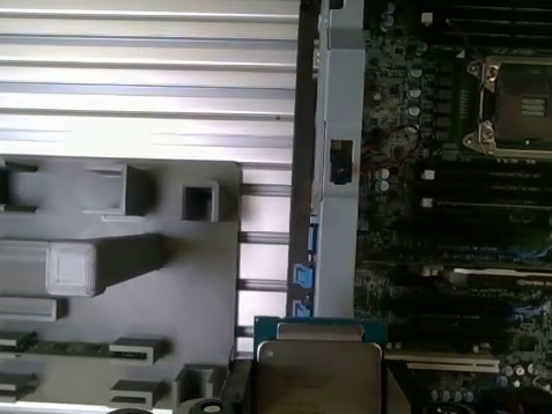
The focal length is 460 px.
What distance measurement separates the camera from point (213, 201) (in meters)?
0.34

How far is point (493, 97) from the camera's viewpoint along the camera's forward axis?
1.150ft

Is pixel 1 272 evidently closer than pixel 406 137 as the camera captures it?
No

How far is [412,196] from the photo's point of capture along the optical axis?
35.1cm

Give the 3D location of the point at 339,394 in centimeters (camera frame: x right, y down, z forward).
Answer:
(2.2, 6.4, 15.1)

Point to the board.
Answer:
[468,254]

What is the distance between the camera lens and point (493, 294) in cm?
34.7

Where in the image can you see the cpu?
[317, 403]

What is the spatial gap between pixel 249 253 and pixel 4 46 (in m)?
0.27

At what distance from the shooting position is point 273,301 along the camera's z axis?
377 millimetres

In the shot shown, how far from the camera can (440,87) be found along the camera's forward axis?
351 millimetres

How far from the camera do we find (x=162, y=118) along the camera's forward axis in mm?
386

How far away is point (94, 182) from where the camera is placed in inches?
15.02

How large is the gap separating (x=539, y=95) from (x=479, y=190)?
0.279ft

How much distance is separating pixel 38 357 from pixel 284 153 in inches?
10.05

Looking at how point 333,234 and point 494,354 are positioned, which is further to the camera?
point 494,354

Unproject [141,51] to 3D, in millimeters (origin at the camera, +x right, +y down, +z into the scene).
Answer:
(-111, -129, 389)

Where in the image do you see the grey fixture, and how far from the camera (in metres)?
(98, 279), 0.242 metres

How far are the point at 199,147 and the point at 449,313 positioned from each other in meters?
0.24

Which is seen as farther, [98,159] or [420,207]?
[98,159]
